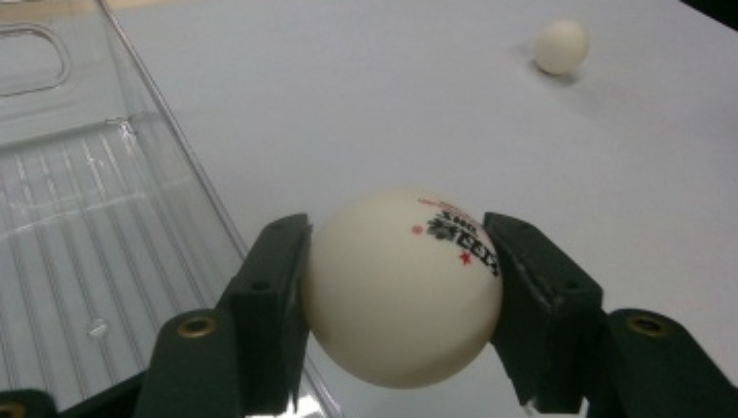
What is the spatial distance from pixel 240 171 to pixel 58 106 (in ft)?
0.365

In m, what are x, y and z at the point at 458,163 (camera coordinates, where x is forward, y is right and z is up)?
(0.280, 0.055, 0.028)

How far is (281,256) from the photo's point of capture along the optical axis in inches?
3.24

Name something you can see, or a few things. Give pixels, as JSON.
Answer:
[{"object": "white ball", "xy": [400, 285]}]

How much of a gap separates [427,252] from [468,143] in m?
0.240

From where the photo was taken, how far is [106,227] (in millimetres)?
205

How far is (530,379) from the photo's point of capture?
0.246 feet

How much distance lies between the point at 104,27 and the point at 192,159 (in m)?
0.109

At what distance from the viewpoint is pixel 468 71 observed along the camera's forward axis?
0.352m

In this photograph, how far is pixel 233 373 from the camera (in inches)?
2.29

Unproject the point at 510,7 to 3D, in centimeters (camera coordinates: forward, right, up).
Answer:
(43.7, 13.5, 19.3)

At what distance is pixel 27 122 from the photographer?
23.3 centimetres

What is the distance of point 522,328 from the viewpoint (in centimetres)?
7.7

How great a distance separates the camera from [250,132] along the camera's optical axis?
0.263m

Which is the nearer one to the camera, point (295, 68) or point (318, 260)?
point (318, 260)

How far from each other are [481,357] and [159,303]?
143 mm

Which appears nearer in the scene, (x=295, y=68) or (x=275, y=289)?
(x=275, y=289)
